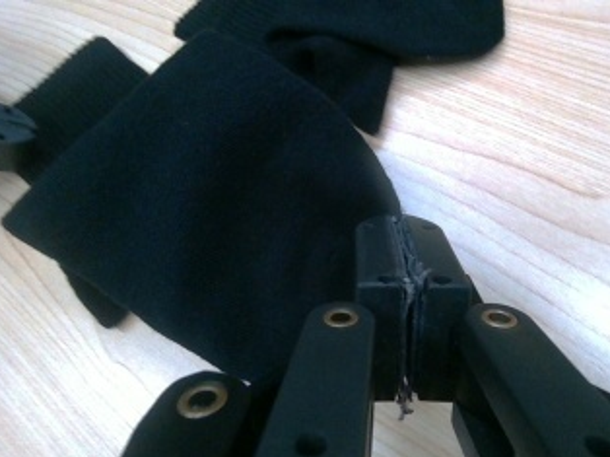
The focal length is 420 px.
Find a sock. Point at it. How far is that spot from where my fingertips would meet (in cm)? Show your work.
Where the fingertips would meet: pixel (386, 257), depth ~ 11.2 cm
Sock: pixel (197, 209), depth ~ 14.1 cm
Forward = object depth - fingertip depth = 14.1 - 11.2 = 2.9 cm
Right of the fingertips ~ -6.1 cm
Down from the fingertips ~ -1.5 cm
Straight-line distance = sqrt(forward**2 + right**2 + down**2) = sqrt(2.9**2 + (-6.1)**2 + (-1.5)**2) = 6.9 cm
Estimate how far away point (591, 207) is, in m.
0.147
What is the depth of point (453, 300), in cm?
7.7
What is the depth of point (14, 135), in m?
0.176
